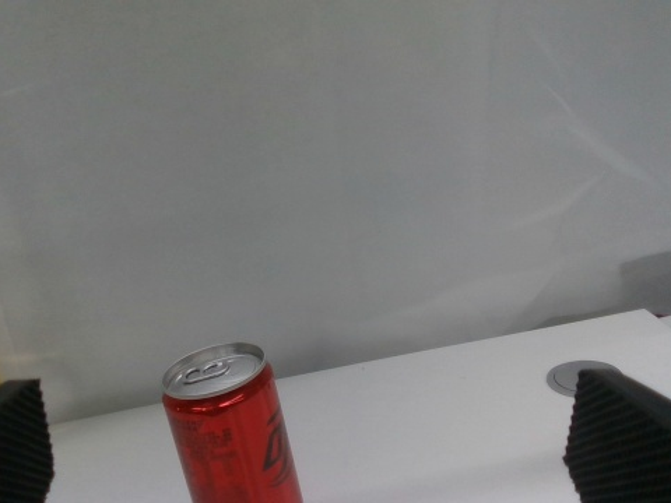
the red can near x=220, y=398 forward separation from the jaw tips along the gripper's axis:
15.2 cm.
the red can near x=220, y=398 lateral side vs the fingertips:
Left.
